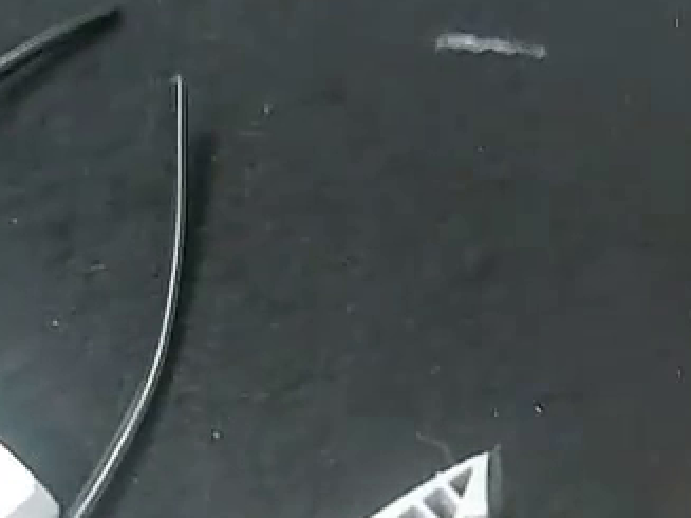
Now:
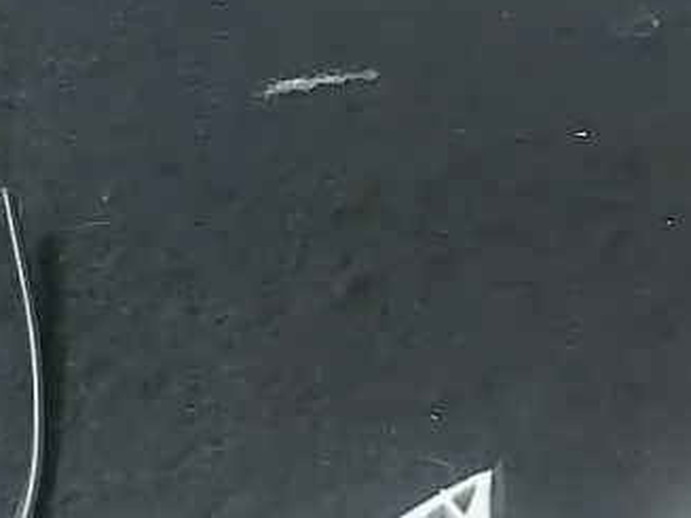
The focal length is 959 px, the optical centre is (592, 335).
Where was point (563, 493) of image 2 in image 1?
[642, 514]
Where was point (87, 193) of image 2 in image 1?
[250, 100]
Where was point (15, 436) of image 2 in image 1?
[144, 324]
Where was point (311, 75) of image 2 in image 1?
[483, 37]
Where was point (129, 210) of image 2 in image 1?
[287, 128]
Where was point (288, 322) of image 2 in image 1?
[417, 279]
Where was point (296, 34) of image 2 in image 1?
out of view
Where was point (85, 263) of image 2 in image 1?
[237, 170]
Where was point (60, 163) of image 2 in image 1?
[229, 64]
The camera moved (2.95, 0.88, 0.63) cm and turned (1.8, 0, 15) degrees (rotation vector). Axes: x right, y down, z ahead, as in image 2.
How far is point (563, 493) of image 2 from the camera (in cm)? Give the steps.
In image 1: (642, 514)
Lens distortion: small
With the camera's turn undone = (642, 514) rotated by (-1.8, 0, -15) degrees = (691, 526)
Disparity in x = 691 − 563 = 128 px
Pixels from centre = 691 − 592 = 99 px
Depth = (focal length × move right − pixels from centre × move ahead) ÷ disparity = (959 × 2.95 − 99 × 0.63) ÷ 128 = (2829.05 − 62.37) ÷ 128 = 2766.68 ÷ 128 = 21.6 cm
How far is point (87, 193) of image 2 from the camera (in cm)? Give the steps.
In image 1: (250, 100)
Lens distortion: small
With the camera's turn undone = (250, 100) rotated by (-1.8, 0, -15) degrees = (207, 227)
Disparity in x = 207 − 87 = 120 px
Pixels from centre = 207 − 592 = -385 px
Depth = (focal length × move right − pixels from centre × move ahead) ÷ disparity = (959 × 2.95 − (-385) × 0.63) ÷ 120 = (2829.05 − (-242.55)) ÷ 120 = 3071.6 ÷ 120 = 25.6 cm
